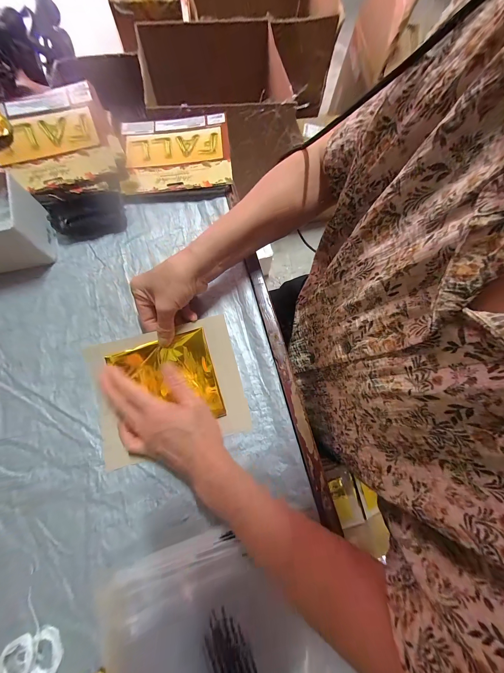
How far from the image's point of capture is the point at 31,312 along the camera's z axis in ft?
1.160

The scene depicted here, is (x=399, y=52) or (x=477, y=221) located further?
(x=399, y=52)

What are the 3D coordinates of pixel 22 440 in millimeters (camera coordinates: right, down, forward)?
(-305, 137, 315)

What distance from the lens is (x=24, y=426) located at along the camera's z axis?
12.47 inches

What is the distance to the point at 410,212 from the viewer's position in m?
0.201

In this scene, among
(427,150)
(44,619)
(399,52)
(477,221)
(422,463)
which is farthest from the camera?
(399,52)

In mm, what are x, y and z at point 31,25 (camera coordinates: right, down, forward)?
(-899, -1265, 966)

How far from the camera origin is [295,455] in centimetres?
31.1

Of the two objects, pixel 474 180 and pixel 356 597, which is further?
pixel 356 597

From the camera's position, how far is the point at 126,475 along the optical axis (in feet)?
1.011

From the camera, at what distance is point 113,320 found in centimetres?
35.8

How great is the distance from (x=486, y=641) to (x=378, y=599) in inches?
3.52

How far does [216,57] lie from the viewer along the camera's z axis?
96.4 centimetres

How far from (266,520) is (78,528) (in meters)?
0.233

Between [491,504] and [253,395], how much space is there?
0.241 metres

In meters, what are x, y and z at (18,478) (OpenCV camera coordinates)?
(-0.296, 0.179, 0.300)

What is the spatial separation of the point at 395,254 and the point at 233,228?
7.23 inches

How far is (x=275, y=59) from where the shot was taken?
1.019 metres

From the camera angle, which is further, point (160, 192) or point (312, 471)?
point (160, 192)

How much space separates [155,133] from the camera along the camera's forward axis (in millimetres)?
425

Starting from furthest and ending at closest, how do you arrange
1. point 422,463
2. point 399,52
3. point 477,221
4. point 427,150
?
point 399,52, point 422,463, point 427,150, point 477,221

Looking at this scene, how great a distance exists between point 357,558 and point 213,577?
0.160m

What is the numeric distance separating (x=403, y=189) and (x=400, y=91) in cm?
8.2
